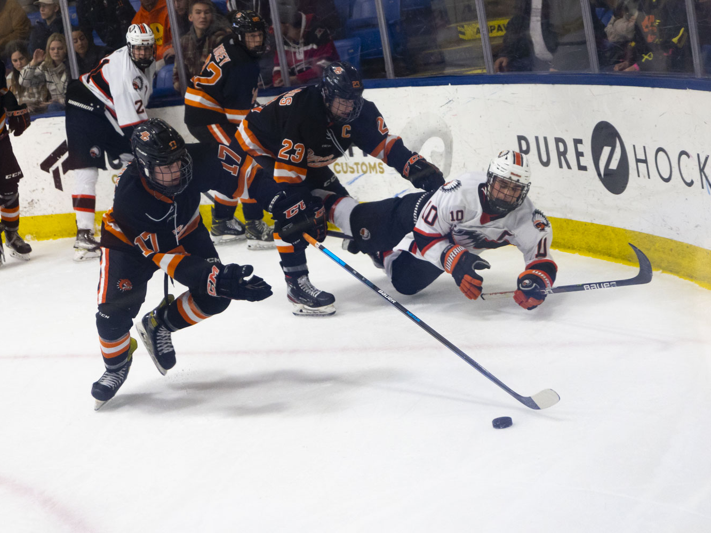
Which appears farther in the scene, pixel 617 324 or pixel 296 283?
pixel 296 283

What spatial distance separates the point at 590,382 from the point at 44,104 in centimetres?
712

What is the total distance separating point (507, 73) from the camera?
8.53m

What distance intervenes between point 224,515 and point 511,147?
4.62 metres

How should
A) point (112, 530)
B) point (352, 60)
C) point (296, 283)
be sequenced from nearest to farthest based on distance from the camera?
point (112, 530) → point (296, 283) → point (352, 60)

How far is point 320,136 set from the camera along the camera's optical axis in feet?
24.1

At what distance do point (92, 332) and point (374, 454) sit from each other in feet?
10.8

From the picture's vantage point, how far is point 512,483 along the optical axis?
4.28 meters

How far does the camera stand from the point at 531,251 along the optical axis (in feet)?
22.2

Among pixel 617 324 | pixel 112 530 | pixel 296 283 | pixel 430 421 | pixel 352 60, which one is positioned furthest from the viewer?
pixel 352 60

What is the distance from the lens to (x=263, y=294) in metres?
5.44

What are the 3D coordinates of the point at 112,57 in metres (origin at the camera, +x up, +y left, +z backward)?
(1.30, 1.51, -9.66)

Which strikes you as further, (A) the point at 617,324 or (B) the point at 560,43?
(B) the point at 560,43

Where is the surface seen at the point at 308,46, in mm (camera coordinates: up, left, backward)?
(1470, 313, -10338)

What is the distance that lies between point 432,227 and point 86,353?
1.76 m

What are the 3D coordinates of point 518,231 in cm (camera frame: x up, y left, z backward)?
(15, -72, -681)

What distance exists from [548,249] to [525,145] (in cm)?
181

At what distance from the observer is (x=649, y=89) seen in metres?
7.08

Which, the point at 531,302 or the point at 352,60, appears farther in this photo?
the point at 352,60

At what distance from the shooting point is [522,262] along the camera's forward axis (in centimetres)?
836

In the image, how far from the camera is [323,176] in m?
7.89

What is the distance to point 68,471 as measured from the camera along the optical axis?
16.7ft

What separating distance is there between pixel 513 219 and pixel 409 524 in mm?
2914
